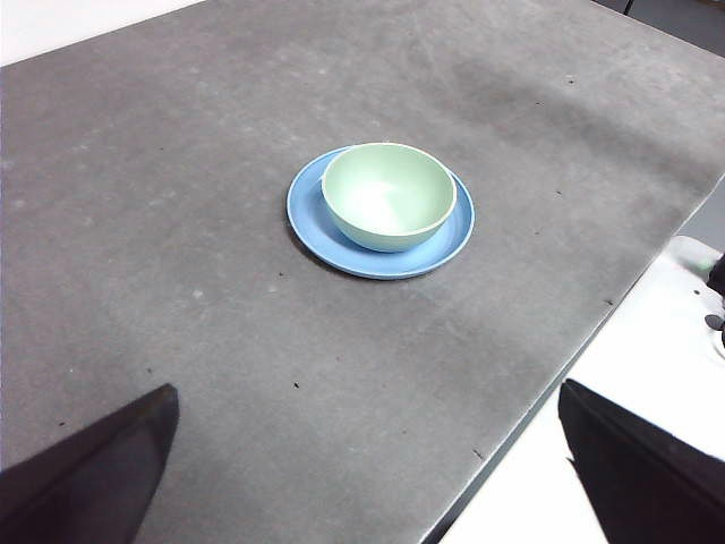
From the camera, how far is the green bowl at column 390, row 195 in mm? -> Depth: 571 mm.
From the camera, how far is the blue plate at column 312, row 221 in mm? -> Depth: 545 mm.
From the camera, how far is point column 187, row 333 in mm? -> Depth: 462 mm.
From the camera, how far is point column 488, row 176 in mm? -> Depth: 634 mm.
